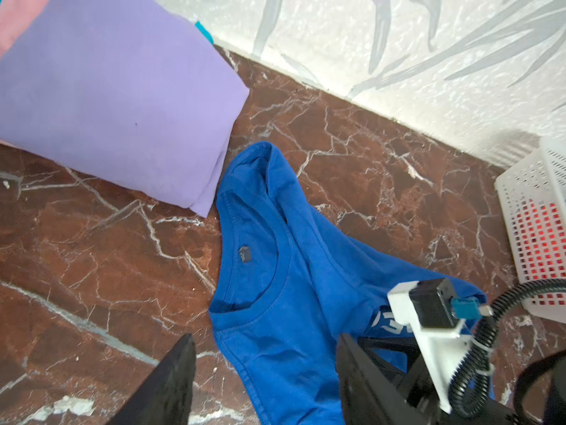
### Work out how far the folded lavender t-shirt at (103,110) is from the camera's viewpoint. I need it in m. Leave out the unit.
0.224

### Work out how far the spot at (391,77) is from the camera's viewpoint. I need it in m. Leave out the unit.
0.466

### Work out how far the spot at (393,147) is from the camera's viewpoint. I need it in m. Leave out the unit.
0.487

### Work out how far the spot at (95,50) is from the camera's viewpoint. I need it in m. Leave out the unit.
0.233

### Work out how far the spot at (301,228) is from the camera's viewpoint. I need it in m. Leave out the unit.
0.306

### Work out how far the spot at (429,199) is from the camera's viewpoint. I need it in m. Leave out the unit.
0.485

